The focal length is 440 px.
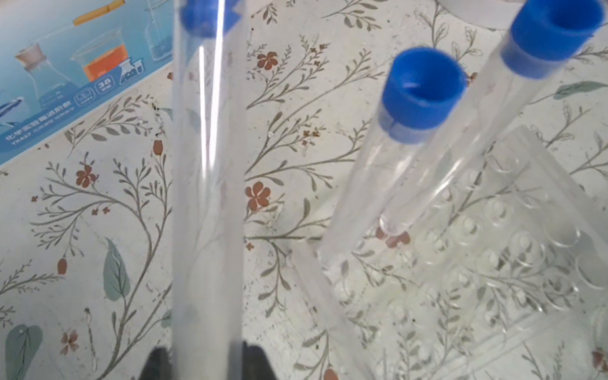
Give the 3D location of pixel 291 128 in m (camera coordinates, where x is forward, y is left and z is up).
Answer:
(0.278, 0.009, 0.036)

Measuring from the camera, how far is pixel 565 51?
0.11 meters

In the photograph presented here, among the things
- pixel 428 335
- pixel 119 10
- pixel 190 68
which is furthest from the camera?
pixel 428 335

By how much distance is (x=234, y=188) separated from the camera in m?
0.09

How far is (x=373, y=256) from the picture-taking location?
0.26 meters

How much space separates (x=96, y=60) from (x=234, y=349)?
0.18 metres

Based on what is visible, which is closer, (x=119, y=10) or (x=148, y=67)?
(x=119, y=10)

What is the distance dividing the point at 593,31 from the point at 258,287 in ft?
0.59

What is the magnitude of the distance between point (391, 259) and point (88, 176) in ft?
0.59

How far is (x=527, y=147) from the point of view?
0.947 feet

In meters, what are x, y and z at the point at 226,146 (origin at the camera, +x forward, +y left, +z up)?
(0.087, 0.016, 0.008)

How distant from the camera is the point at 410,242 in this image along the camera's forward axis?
264mm

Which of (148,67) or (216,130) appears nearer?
(216,130)

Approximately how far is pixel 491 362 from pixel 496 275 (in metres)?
0.04

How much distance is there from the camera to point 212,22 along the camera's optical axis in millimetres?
78

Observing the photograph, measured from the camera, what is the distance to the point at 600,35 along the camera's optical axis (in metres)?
0.32

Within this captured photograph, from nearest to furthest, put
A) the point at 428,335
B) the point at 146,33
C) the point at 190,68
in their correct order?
the point at 190,68
the point at 146,33
the point at 428,335

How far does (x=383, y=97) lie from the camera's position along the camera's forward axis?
0.11 metres

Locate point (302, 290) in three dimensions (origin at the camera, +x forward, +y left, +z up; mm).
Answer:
(249, 4, -48)

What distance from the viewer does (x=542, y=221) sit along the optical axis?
27.5 centimetres

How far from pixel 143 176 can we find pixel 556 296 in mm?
224

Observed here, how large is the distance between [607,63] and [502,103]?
0.742 feet
